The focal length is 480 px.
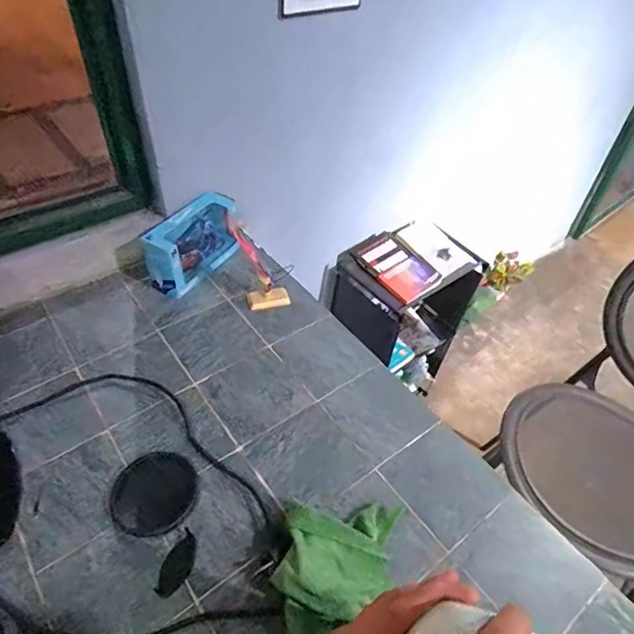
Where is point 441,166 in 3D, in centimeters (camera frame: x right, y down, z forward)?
(52.4, -63.2, 200.8)

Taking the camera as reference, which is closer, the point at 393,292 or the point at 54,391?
the point at 54,391

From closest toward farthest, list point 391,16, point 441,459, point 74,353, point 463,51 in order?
point 441,459, point 74,353, point 391,16, point 463,51

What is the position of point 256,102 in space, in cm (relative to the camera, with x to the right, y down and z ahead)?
(-17.0, -60.4, 134.5)

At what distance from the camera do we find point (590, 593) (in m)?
0.63

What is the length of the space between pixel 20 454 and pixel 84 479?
12.0 centimetres

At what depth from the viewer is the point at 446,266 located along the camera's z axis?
148.7 cm

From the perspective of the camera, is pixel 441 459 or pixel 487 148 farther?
pixel 487 148

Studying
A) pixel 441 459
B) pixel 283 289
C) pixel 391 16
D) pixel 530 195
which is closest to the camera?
pixel 441 459

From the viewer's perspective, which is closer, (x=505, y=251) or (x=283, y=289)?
(x=283, y=289)

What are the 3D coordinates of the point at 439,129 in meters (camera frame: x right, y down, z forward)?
(0.473, -0.723, 1.843)

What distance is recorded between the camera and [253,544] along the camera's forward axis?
648 millimetres

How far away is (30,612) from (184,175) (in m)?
1.05

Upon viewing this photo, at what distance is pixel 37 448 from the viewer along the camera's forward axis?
738 millimetres

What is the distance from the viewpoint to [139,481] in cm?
70.0

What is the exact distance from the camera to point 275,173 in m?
1.57

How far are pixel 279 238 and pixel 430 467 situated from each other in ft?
3.82

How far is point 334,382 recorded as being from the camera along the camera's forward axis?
33.53 inches

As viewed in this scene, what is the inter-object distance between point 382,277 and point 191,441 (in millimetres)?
838

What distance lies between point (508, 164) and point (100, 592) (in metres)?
2.12

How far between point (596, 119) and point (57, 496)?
7.871 ft

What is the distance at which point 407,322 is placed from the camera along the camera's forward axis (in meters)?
1.80

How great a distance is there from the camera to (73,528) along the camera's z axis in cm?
66.1
